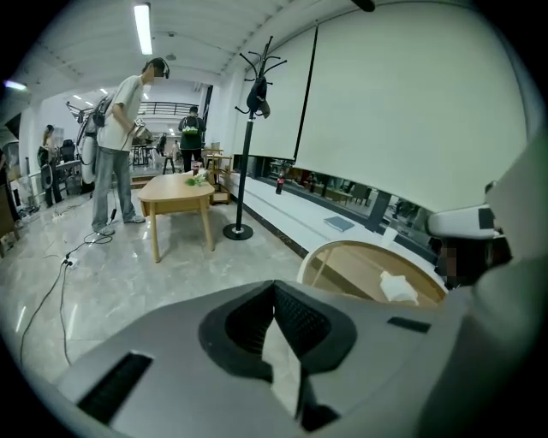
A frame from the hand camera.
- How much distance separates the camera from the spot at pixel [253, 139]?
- approx. 68.4 in
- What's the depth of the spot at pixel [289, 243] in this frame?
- approx. 44.9 in
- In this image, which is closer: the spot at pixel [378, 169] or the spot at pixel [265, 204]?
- the spot at pixel [378, 169]
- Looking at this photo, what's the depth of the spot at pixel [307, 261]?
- approx. 13.4 in
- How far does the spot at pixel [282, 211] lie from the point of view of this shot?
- approx. 45.7 in
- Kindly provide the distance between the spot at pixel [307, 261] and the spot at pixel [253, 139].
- approx. 76.3 in
